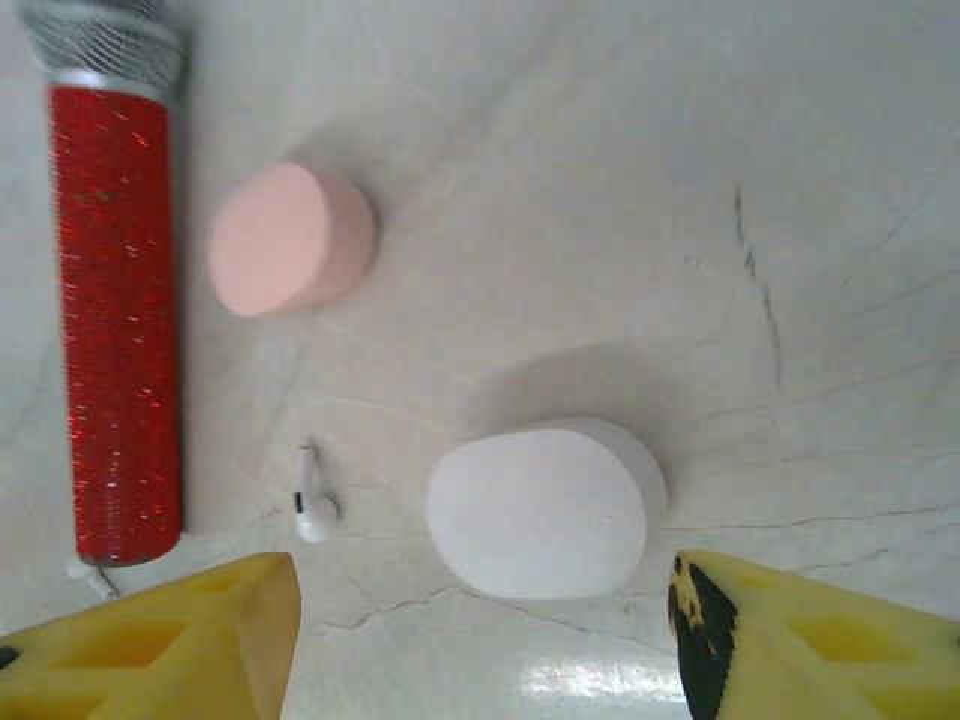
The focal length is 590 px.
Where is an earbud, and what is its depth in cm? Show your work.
Pixel: (312, 503)
Edges: (311, 442), (319, 541)
Size in the image = √((319 - 311)² + (541 - 442)²) = 99 px
Physical size ≈ 3.5 cm
Depth = focal length × physical size / size in the image = 590 × 3.5 / 99 = 20.9 cm
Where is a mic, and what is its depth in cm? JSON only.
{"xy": [113, 300], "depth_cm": 22.1}
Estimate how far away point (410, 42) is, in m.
0.175
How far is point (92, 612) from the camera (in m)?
0.070
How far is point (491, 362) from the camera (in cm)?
16.9
